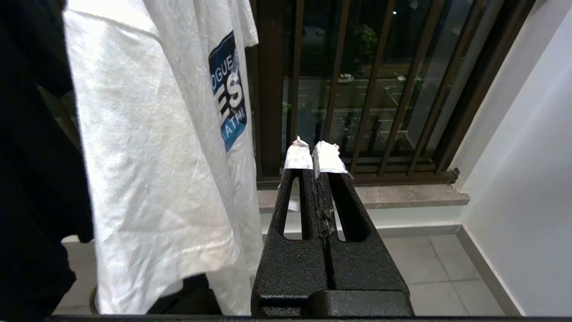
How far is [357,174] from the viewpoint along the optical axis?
112.8cm

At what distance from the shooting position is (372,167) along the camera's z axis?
112.9 cm

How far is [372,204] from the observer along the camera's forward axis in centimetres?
107.0
